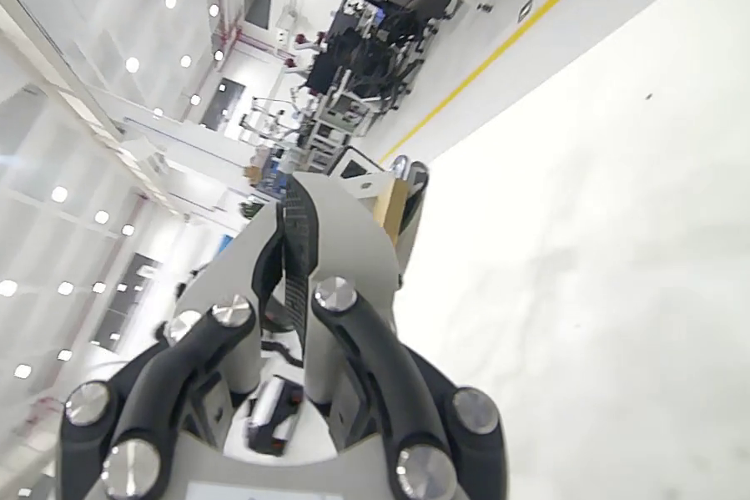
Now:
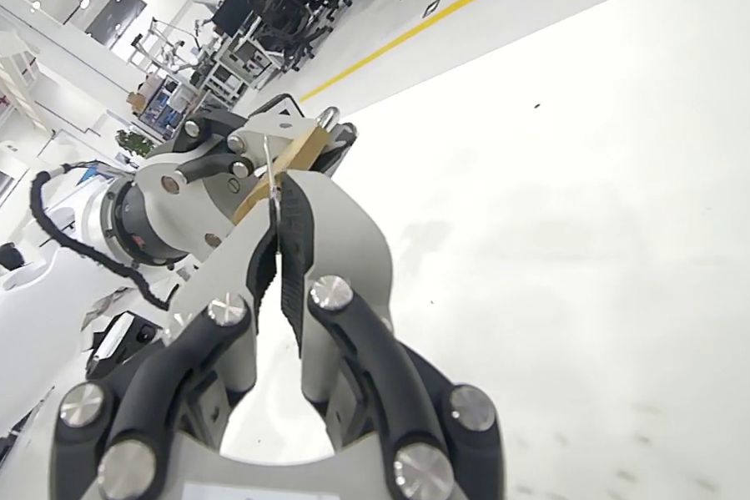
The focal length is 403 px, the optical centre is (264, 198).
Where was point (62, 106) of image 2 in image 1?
[191, 192]
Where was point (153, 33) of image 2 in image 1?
[255, 110]
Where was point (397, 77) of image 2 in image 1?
[511, 87]
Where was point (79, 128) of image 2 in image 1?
[207, 208]
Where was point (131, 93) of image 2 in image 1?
[246, 168]
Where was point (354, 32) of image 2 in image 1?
[447, 56]
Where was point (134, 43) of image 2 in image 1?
[241, 123]
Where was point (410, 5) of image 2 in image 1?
[501, 14]
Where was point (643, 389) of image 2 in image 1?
out of view
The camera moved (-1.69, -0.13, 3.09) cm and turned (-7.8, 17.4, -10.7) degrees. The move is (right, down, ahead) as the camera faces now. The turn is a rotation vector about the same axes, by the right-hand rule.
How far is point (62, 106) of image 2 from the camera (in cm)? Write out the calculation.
Match in image 1: (191, 192)
Lens distortion: small
Without the rotation = (191, 192) rotated by (7.8, -17.4, 10.7) degrees = (59, 105)
Shift in x = 59 - 62 = -3 px, too small to triangulate
Estimated depth ≈ 587.6 cm
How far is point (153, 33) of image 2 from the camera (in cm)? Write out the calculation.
Match in image 1: (255, 110)
Lens distortion: small
Without the rotation = (255, 110) rotated by (7.8, -17.4, 10.7) degrees = (149, 32)
Shift in x = 149 - 153 = -4 px, too small to triangulate
Estimated depth ≈ 611.6 cm
